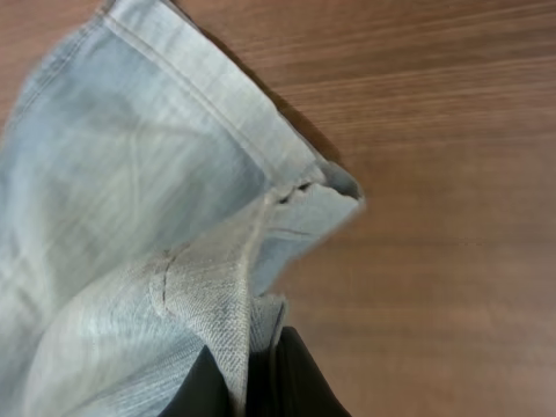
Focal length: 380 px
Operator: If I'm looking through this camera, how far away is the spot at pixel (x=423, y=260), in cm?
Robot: The spot at pixel (x=423, y=260) sits about 22.6 cm away.
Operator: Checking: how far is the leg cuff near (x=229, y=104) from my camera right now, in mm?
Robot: Close to 233 mm.
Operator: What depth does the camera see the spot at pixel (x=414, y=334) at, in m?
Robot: Roughly 0.234 m from the viewpoint.
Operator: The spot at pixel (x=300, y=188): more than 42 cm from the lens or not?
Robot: No.
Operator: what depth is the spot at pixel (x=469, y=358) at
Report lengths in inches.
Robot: The depth is 9.0 in.
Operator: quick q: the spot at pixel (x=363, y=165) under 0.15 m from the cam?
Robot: No.
